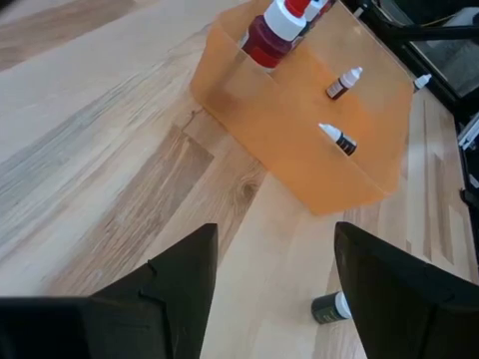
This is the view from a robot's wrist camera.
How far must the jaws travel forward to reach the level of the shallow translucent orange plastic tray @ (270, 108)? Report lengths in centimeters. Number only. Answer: 14.4
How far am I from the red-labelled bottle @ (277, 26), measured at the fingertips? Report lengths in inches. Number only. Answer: 6.4
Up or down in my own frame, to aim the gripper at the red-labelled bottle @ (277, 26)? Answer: up
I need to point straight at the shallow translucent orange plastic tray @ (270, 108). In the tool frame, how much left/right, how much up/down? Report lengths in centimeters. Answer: 0.5 to the right and 2.6 up
